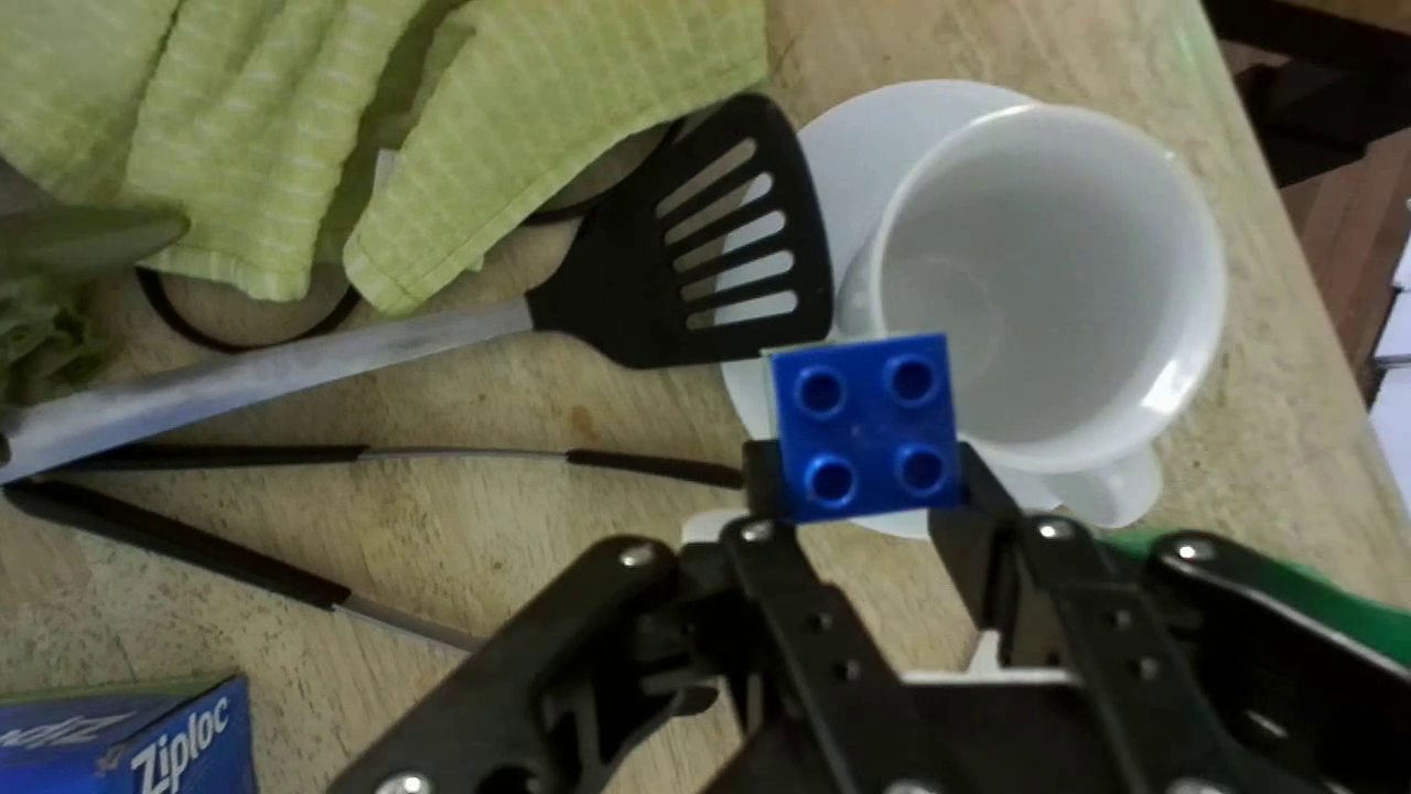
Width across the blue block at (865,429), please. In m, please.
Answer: About 0.033 m, judging by the image.
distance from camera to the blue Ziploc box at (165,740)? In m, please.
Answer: That's 0.265 m.
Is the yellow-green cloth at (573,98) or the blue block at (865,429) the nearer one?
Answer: The nearer one is the blue block.
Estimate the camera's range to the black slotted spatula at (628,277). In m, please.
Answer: 0.305 m, roughly.
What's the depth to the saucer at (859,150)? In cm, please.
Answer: Its depth is about 30.7 cm.
